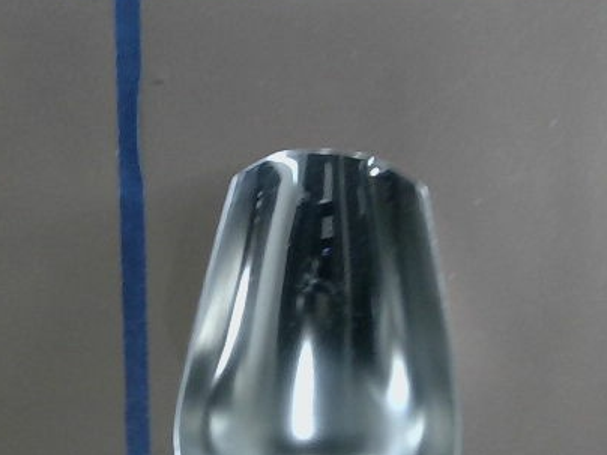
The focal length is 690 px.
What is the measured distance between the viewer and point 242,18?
26.8 cm

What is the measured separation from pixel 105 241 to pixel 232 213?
0.054 metres

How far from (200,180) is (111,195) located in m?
0.035

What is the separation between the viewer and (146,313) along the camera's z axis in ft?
0.899

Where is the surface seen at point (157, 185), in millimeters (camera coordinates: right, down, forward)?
(-58, -17, 271)

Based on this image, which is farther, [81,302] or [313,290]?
[81,302]

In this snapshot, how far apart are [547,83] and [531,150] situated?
0.027m

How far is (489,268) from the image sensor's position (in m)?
0.280

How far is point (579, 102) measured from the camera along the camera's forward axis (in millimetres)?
278

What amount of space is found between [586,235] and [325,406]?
125 mm

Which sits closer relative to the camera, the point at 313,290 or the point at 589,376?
the point at 313,290

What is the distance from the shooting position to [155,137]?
0.885 ft

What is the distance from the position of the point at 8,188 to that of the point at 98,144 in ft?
0.130

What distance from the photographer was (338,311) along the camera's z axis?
0.252 metres

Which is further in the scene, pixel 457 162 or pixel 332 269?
pixel 457 162

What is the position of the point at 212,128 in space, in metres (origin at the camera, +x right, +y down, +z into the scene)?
(-0.036, -0.039, 0.271)

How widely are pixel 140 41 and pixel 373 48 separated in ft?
0.295

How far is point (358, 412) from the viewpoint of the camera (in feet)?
0.827

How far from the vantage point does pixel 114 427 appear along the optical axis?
0.276 m

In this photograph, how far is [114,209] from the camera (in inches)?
10.66

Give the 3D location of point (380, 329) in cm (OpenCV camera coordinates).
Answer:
(2.8, 3.7, 25.5)
